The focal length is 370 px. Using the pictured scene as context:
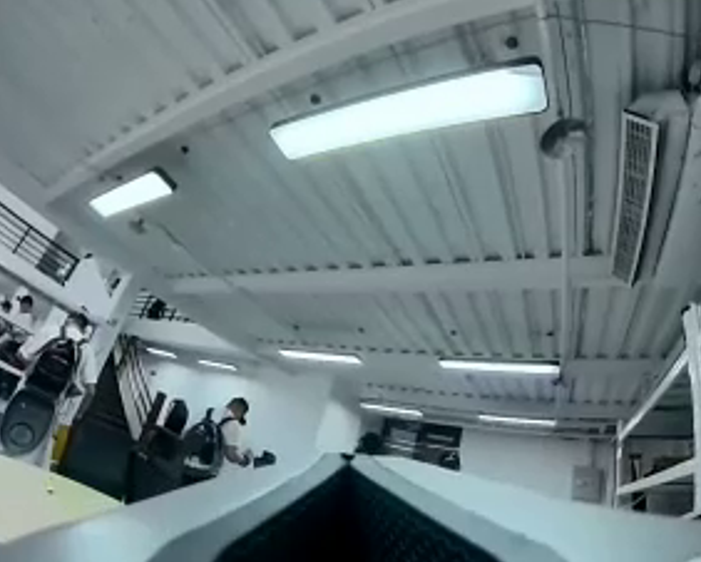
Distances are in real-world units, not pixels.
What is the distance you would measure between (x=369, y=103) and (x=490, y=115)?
47.5 cm

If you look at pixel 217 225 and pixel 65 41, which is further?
pixel 217 225

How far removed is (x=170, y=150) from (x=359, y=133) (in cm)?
174.3

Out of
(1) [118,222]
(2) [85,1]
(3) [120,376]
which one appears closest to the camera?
(2) [85,1]

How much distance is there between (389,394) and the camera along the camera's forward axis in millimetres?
6431

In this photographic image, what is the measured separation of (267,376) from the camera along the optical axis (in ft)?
21.818

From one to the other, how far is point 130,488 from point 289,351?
3313mm

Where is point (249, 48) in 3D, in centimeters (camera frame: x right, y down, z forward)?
(-50.4, -116.7, 166.0)

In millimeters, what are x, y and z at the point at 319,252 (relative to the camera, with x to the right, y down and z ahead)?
(-274, -253, 3283)

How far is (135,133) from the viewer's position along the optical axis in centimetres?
224.8

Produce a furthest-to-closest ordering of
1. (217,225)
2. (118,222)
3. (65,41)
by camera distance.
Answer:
(118,222) > (217,225) > (65,41)

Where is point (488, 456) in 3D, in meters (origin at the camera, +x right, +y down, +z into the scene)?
(2.398, 3.063, 6.021)

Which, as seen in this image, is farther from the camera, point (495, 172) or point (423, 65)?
point (495, 172)

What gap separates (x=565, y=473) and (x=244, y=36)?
7.216m

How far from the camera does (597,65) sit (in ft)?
4.350

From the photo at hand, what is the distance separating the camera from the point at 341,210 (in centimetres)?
267.7

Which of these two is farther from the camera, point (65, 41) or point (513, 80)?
point (65, 41)

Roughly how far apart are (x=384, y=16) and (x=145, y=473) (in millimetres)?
2359

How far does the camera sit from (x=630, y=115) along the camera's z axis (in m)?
1.259

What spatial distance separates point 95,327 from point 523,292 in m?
4.617

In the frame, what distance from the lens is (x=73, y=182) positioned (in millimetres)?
2896

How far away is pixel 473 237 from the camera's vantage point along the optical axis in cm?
255.1

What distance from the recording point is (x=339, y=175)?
7.765 feet
